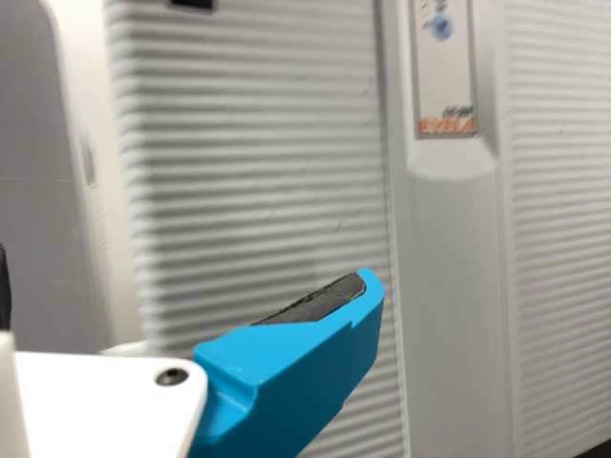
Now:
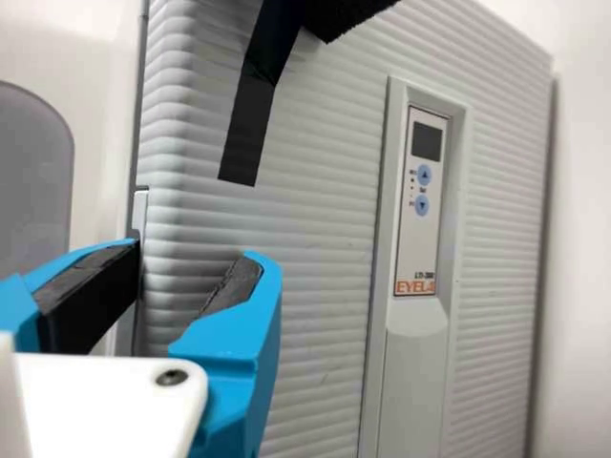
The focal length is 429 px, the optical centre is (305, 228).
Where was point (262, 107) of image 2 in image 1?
out of view
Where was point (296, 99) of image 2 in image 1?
out of view
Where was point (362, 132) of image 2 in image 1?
out of view
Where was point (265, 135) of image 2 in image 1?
out of view
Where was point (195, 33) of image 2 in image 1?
out of view
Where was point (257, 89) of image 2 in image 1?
out of view
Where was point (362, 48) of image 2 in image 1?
out of view
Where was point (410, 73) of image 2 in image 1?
out of view
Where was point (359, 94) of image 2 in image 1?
out of view
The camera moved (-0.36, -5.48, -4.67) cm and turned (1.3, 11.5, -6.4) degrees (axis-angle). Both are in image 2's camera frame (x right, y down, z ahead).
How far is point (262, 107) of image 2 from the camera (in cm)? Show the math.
Same point in image 1: out of view, so can't triangulate
Estimated depth ≈ 13.7 cm
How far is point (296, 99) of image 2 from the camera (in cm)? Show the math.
Same point in image 1: out of view, so can't triangulate
Estimated depth ≈ 14.5 cm
